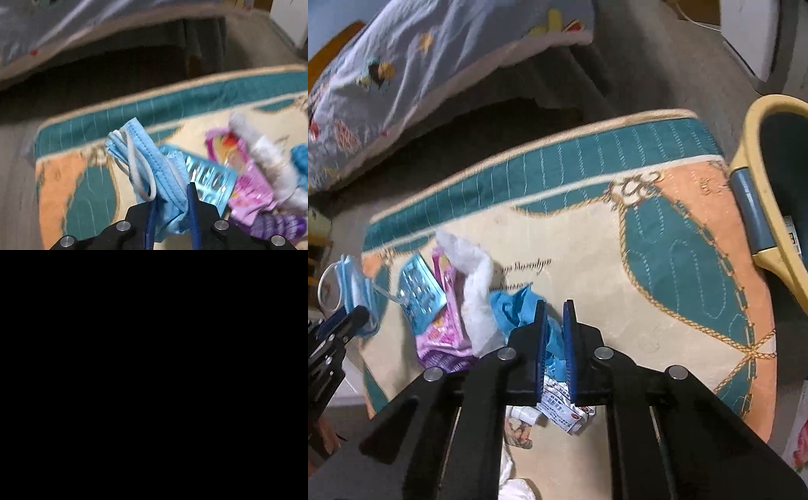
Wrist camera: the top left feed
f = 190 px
Find which of the blue face mask @ x=154, y=168 and the blister pack @ x=208, y=178 lies farther from the camera. Format: JSON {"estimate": "blister pack"}
So how far is the purple bottle @ x=280, y=224 from the white tissue wad @ x=267, y=156, in cm? Format: JSON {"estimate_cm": 7.4}
distance the blister pack @ x=208, y=178 and the pink wrapper @ x=249, y=196
(in cm) Format: JSON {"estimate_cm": 4.8}
is the camera less than 9 centimetres away from the white tissue wad @ x=267, y=156
Format: JSON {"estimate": false}
What's the z-distance of the rug @ x=76, y=187 from the camera, in cm? Format: JSON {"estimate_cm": 20.1}
